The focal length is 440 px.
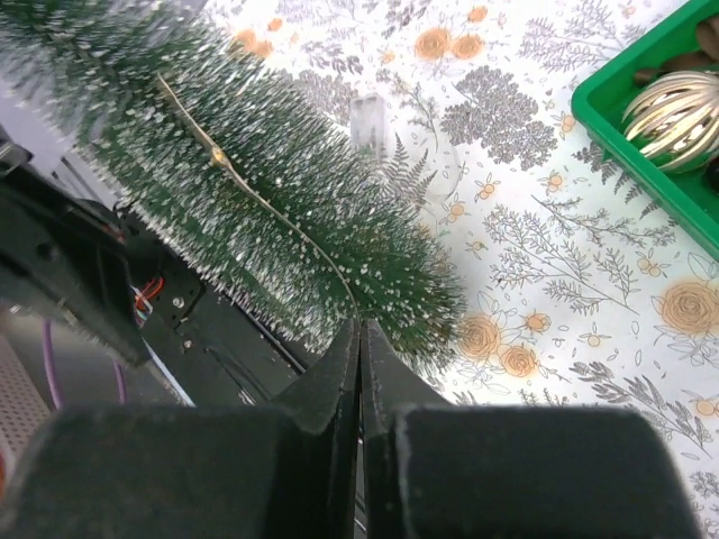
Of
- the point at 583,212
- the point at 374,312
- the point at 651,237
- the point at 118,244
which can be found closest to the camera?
the point at 374,312

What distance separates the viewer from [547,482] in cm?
3.0

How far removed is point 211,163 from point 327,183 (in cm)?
5.6

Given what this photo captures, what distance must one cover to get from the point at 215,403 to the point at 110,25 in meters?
0.432

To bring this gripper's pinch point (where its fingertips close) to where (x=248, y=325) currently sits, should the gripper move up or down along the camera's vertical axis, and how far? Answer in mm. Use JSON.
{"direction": "down", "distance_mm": 40}

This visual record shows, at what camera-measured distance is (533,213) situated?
41.3 centimetres

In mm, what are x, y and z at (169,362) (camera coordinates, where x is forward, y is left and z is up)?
(550, 245, -110)

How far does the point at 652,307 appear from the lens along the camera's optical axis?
36.1cm

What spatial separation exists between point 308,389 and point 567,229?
14.73 inches

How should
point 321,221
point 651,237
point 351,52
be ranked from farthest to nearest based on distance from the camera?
point 351,52 > point 651,237 > point 321,221

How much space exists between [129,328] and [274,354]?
0.812ft

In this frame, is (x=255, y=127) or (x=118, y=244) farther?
(x=118, y=244)

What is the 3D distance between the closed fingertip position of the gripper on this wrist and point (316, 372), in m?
0.054

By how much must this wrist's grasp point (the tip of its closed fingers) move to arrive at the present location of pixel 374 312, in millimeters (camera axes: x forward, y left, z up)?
(107, -8, -3)

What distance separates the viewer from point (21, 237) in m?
0.223

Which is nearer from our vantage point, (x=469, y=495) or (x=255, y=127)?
(x=469, y=495)

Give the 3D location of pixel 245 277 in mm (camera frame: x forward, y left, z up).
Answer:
(216, 58, -2)

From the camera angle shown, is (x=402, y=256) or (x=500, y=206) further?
(x=500, y=206)

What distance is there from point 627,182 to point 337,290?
30.2 centimetres

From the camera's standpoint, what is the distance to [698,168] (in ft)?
1.167

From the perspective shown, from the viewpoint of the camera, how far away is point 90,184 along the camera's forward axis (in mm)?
685

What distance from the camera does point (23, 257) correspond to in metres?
0.226

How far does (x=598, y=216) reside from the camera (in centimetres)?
39.0

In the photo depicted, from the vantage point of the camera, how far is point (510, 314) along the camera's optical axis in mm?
404

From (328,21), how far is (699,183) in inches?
17.70

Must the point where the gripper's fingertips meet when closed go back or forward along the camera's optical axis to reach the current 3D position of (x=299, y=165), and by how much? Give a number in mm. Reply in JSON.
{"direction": "forward", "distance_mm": 57}

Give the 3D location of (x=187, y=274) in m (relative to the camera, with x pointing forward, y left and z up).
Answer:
(0.559, 0.225, 0.000)
